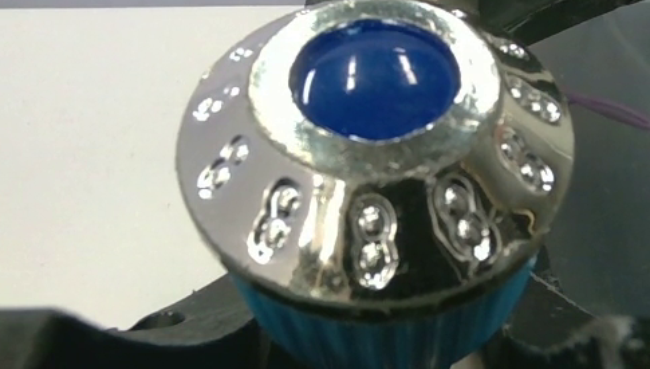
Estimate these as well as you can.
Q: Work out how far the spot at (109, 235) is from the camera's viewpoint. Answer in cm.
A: around 63.2 centimetres
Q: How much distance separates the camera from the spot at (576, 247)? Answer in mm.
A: around 587 millimetres
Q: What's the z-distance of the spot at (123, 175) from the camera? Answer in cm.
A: around 67.4 centimetres
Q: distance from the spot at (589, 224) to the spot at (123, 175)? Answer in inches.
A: around 20.1 inches
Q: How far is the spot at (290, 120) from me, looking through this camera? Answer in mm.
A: around 63 millimetres
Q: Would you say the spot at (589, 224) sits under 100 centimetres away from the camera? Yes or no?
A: yes
